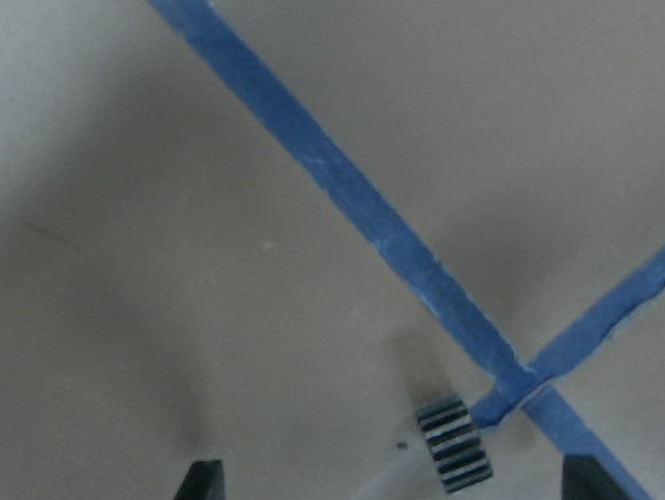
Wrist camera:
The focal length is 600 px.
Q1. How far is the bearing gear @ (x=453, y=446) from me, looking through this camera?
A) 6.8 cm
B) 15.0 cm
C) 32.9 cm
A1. B

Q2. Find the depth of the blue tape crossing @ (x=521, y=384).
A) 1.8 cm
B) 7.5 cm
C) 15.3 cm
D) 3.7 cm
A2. C

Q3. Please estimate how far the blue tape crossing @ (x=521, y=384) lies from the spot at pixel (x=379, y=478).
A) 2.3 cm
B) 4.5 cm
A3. B

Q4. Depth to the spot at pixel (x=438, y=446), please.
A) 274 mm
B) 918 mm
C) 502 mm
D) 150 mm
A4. D

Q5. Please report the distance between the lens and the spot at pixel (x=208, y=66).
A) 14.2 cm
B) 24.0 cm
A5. A

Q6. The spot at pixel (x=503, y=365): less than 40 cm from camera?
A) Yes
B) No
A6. A

